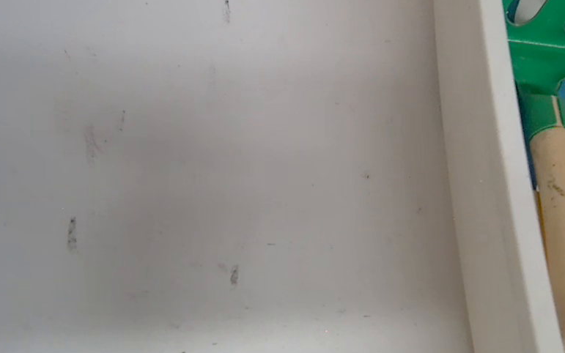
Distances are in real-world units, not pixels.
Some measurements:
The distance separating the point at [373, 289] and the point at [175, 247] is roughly 8.3 centimetres.
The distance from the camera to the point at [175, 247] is 20.0 centimetres.
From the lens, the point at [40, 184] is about 20.1 centimetres away.
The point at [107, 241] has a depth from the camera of 19.7 centimetres.
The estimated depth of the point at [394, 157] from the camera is 22.5 centimetres.
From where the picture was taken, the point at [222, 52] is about 23.0 centimetres away.
